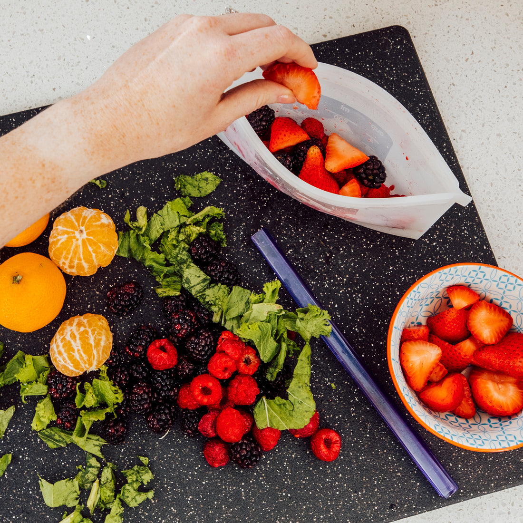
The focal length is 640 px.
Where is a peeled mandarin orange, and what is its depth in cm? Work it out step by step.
Location: (82, 241)
Edges: (55, 263), (111, 218)
Size in the image = sqrt((111 - 55)**2 + (263 - 218)**2) = 72 px
Real size ~ 5.1 cm
Distance from the camera = focal length * real size / size in the image = 640 * 5.1 / 72 = 45.3 cm
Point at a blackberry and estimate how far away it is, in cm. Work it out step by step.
Location: (140, 341)
Edges: (129, 355), (152, 325)
Size in the image = sqrt((152 - 129)**2 + (355 - 325)**2) = 38 px
Real size ~ 2.7 cm
Distance from the camera = focal length * real size / size in the image = 640 * 2.7 / 38 = 45.5 cm
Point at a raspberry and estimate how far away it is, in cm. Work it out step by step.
Location: (230, 425)
Edges: (228, 407), (232, 442)
Size in the image = sqrt((232 - 228)**2 + (442 - 407)**2) = 35 px
Real size ~ 2.5 cm
Distance from the camera = focal length * real size / size in the image = 640 * 2.5 / 35 = 45.7 cm
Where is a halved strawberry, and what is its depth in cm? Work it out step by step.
Location: (296, 82)
Edges: (271, 65), (320, 97)
Size in the image = sqrt((320 - 271)**2 + (97 - 65)**2) = 59 px
Real size ~ 3.7 cm
Distance from the camera = focal length * real size / size in the image = 640 * 3.7 / 59 = 40.1 cm
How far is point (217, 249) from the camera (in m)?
0.482
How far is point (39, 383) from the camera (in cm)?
47.1
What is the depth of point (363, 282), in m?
0.490
